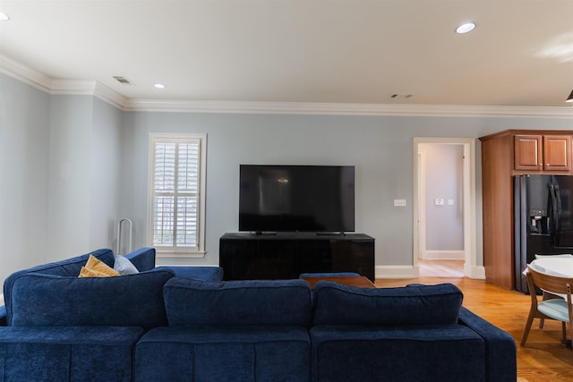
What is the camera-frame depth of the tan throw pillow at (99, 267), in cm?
178.3
